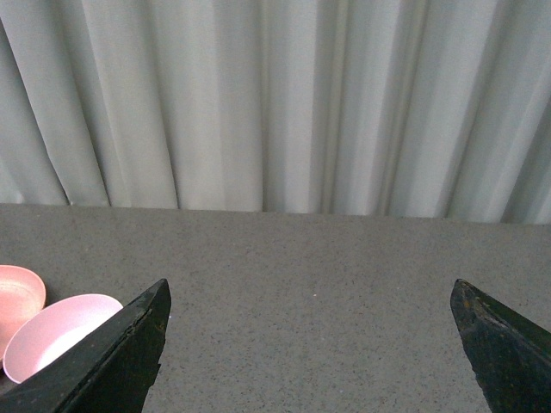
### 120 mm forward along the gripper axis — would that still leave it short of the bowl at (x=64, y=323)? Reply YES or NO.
YES.

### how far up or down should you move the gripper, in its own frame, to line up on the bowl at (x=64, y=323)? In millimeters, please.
Down: 260 mm.

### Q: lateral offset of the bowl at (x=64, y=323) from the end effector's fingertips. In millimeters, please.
Left: 270 mm.

